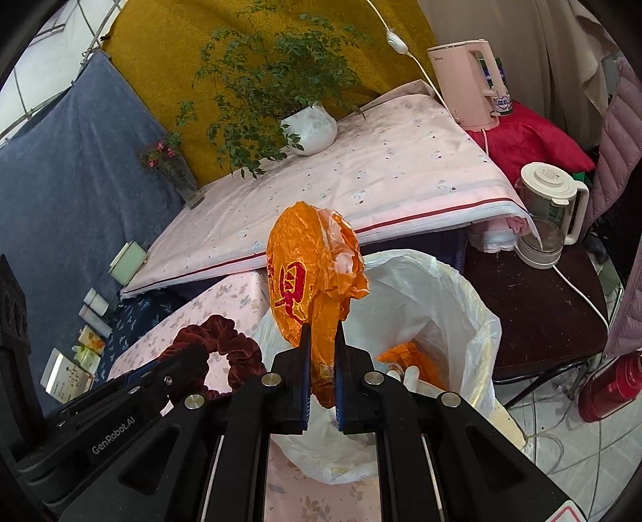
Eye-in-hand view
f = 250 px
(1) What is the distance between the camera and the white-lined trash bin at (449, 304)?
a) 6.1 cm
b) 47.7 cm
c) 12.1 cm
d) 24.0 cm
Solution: d) 24.0 cm
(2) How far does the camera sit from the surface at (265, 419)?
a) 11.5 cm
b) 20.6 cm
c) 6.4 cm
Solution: c) 6.4 cm
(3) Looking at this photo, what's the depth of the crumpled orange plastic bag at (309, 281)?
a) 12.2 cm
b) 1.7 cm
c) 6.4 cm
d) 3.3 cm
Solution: a) 12.2 cm
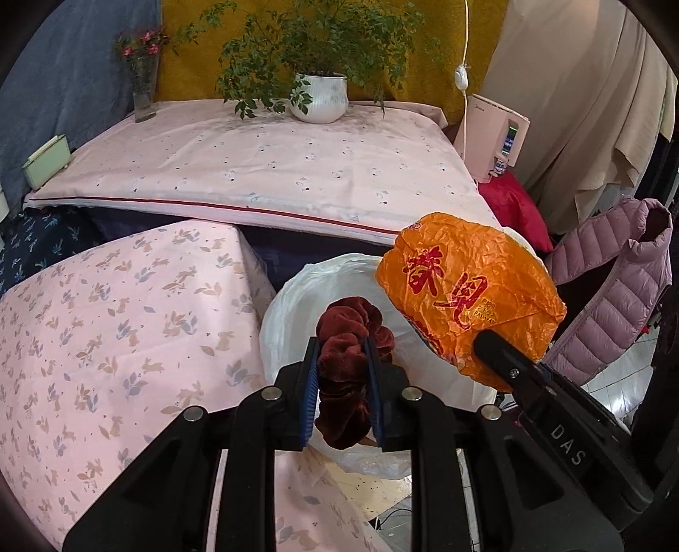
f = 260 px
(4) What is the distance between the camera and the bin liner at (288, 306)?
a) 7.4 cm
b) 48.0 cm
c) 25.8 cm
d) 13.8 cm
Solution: c) 25.8 cm
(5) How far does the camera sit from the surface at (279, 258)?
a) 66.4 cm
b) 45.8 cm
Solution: b) 45.8 cm
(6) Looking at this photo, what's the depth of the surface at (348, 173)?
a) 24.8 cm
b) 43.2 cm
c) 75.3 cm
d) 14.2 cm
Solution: b) 43.2 cm
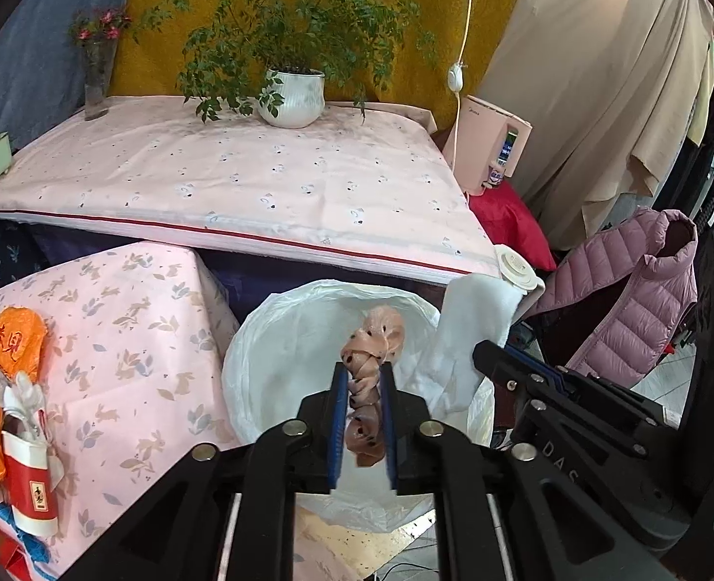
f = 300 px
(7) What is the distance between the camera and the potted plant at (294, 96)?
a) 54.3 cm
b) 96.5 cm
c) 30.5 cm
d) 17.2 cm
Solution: a) 54.3 cm
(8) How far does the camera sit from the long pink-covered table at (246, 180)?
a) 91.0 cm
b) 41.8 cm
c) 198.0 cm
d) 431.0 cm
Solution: b) 41.8 cm
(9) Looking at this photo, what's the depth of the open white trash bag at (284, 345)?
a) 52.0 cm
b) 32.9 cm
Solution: b) 32.9 cm
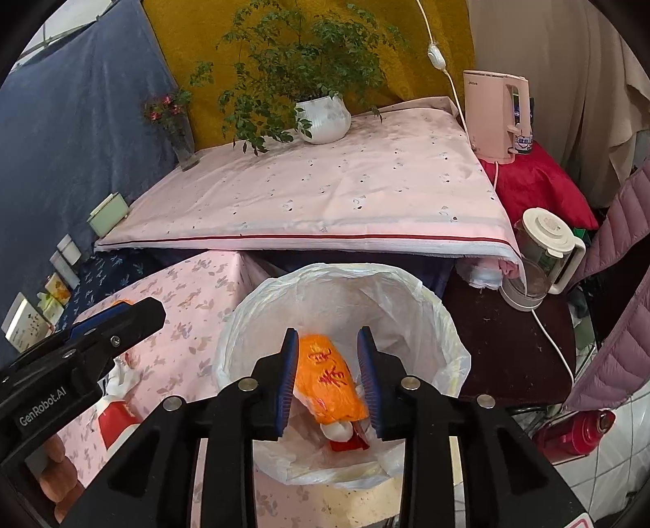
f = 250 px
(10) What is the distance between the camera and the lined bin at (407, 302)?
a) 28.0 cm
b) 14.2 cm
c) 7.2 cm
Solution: a) 28.0 cm
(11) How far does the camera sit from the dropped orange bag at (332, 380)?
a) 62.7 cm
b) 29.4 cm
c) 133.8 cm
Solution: b) 29.4 cm
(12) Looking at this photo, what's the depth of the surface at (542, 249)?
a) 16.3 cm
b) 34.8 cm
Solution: b) 34.8 cm
